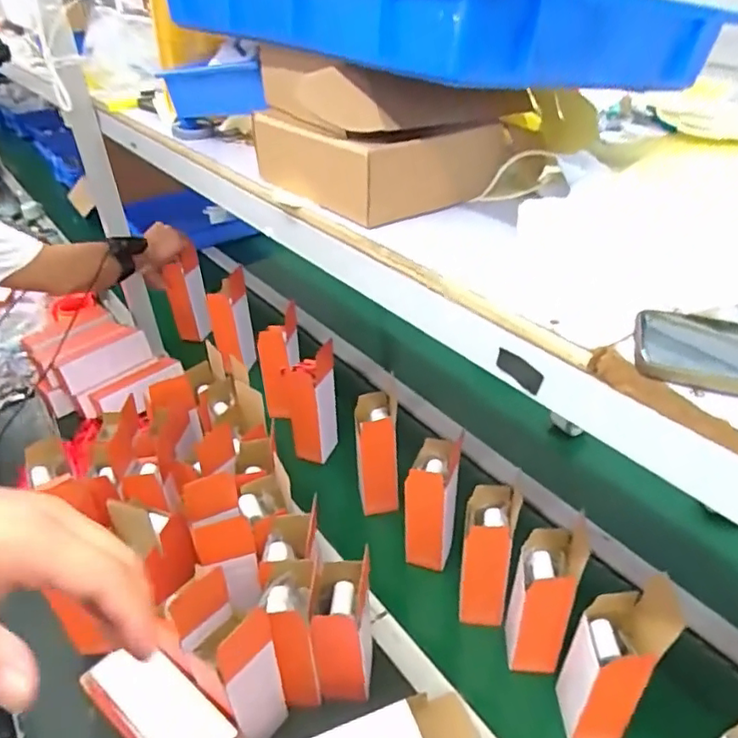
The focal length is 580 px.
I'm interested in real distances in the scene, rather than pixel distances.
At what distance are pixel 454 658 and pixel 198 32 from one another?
3.102 feet

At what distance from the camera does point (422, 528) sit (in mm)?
813

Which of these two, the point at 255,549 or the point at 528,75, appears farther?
the point at 255,549

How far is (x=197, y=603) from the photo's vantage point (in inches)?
23.82

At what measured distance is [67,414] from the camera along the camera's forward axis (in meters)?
1.163

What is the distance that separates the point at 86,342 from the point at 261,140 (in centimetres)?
76.4

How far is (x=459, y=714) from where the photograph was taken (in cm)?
68.9

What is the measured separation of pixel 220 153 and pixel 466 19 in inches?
21.04

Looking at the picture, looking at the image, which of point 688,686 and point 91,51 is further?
point 91,51

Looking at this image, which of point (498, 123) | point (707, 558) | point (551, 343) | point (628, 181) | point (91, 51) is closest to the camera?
point (551, 343)

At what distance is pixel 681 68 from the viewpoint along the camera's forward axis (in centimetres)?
51.0

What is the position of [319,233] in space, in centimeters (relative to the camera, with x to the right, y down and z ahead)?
(-4.8, -13.2, 57.1)

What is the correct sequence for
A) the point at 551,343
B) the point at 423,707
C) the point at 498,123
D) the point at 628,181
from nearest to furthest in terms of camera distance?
the point at 551,343
the point at 628,181
the point at 498,123
the point at 423,707

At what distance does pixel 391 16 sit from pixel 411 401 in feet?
2.894

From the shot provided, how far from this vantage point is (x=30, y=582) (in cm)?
27.3

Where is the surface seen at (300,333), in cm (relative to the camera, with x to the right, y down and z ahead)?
(-16.9, -8.7, 144.7)

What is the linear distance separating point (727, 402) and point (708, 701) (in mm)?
576

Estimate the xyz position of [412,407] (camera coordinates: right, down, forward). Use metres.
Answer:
(0.091, 0.080, 1.214)

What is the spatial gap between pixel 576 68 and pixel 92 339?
1070 mm

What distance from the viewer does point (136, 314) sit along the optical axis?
4.336ft

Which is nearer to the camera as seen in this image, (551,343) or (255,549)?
(551,343)

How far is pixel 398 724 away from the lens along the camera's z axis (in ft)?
2.096

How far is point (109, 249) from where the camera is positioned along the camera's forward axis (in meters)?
1.012
